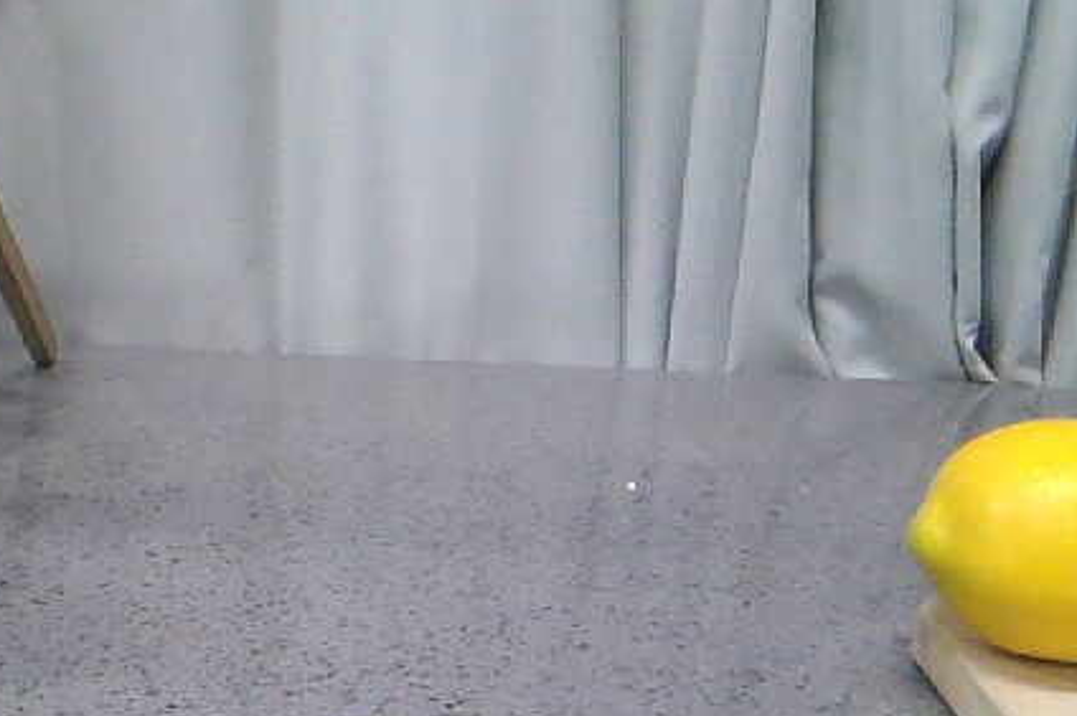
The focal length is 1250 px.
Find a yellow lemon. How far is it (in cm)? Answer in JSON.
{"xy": [1065, 534], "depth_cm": 30.9}
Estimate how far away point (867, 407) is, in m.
0.655
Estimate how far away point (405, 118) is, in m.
0.690
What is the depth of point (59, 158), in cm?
68.4
